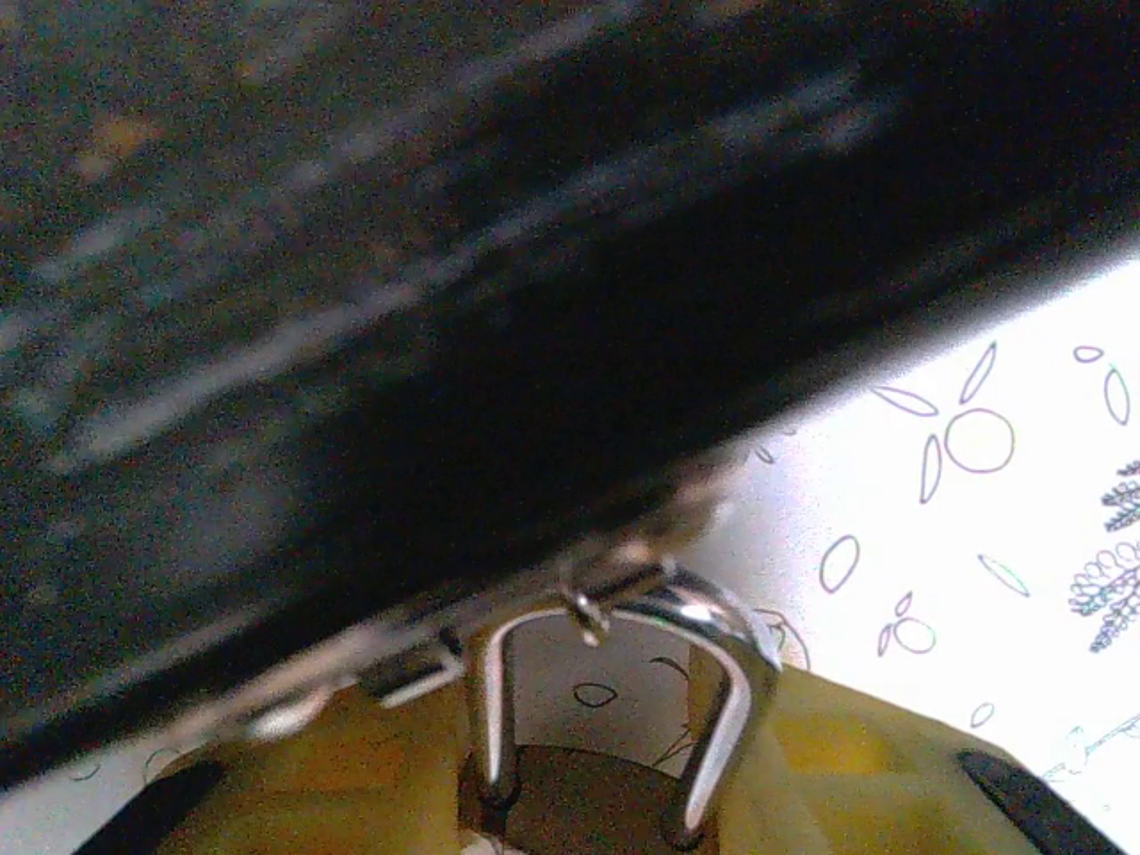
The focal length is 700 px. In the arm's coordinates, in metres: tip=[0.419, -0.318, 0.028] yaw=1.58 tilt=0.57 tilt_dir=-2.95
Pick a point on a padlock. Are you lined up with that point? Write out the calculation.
Padlock: pixel (585, 823)
Spot straight below the gripper: (595, 669)
Offset right in the picture ≈ 0.000 m
Offset up in the picture ≈ -0.016 m
Picture right, in the arm's axes = (cos(yaw), sin(yaw)) = (cos(1.58), sin(1.58)) = (-0.009, 1.000)
Picture up, in the arm's axes = (-sin(yaw), cos(yaw)) = (-1.000, -0.009)
Move = offset right * picture right + offset up * picture up = 0.000 * (-0.009, 1.000) + (-0.016) * (-1.000, -0.009) = (0.016, 0.000) m
Target = tip + move = (0.419, -0.318) + (0.016, 0.000) = (0.435, -0.318) m
Length of the move = sqrt(0.016^2 + 0.000^2) = 0.016 m
Lined up (within 0.02 m)? 0.016 < 0.02, so yes
